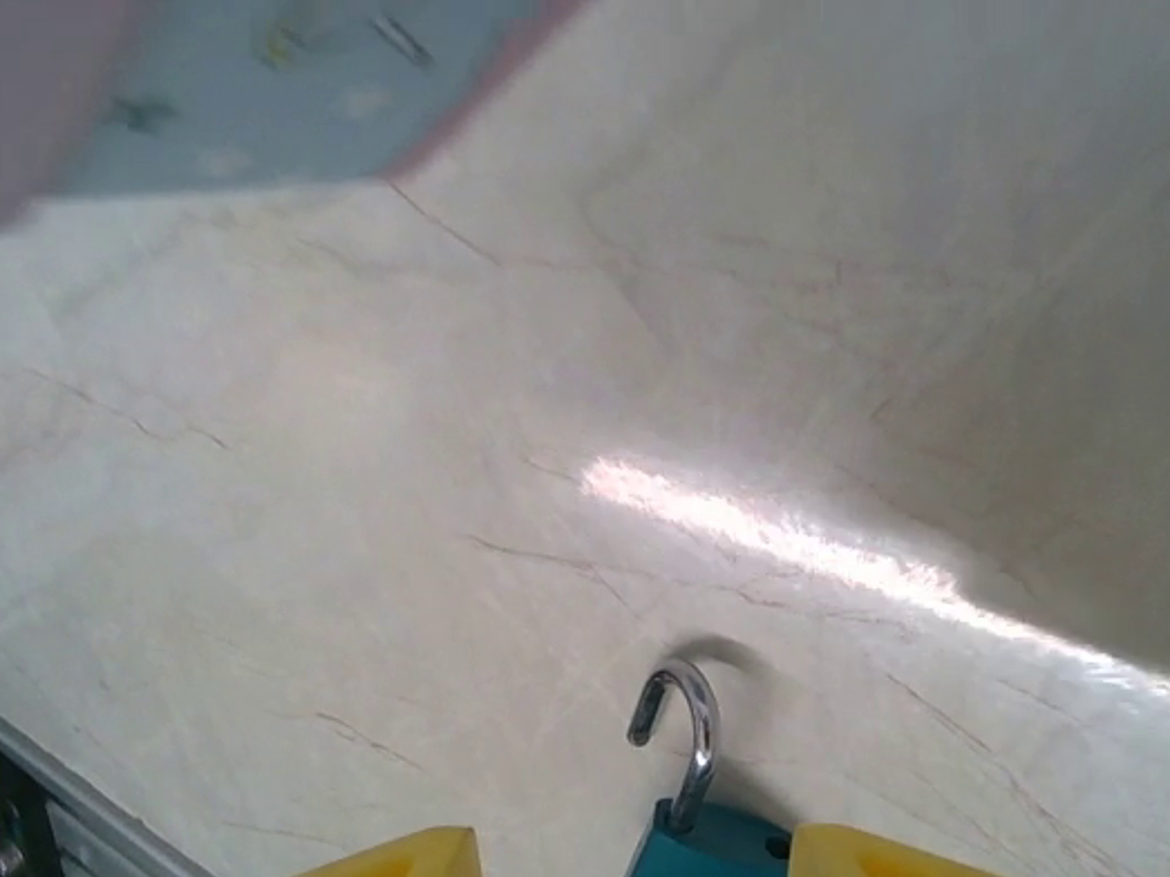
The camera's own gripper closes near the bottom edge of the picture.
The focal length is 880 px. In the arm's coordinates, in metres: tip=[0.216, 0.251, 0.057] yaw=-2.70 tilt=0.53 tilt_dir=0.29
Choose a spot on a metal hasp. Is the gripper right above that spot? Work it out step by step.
Metal hasp: pixel (676, 672)
Going straight down, the gripper lands at: (795, 665)
Offset right in the image: about -0.018 m
Offset up in the image: about -0.004 m
Image right, in the arm's axes = (cos(yaw), sin(yaw)) = (cos(-2.70), sin(-2.70)) = (-0.904, -0.427)
Image up, in the arm's axes = (-sin(yaw), cos(yaw)) = (0.427, -0.904)
Move = offset right * image right + offset up * image up = -0.018 * (-0.904, -0.427) + (-0.004) * (0.427, -0.904) = (0.015, 0.011) m
New position = tip + move = (0.216, 0.251) + (0.015, 0.011) = (0.231, 0.262) m
Length of the move = sqrt(0.015^2 + 0.011^2) = 0.019 m
Lined up (within 0.02 m)? 0.019 < 0.02, so yes
